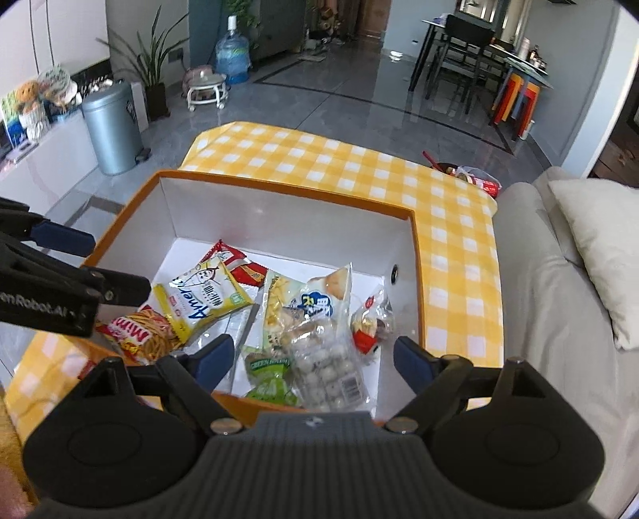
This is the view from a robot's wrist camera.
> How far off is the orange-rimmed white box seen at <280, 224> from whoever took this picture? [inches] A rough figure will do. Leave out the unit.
13
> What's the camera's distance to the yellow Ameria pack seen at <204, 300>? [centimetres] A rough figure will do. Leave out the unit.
28
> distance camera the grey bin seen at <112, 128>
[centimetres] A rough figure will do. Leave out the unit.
96
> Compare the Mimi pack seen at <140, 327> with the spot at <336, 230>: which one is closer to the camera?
Mimi pack seen at <140, 327>
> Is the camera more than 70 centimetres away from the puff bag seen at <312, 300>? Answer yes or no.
No
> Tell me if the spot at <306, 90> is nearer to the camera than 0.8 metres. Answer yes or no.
No
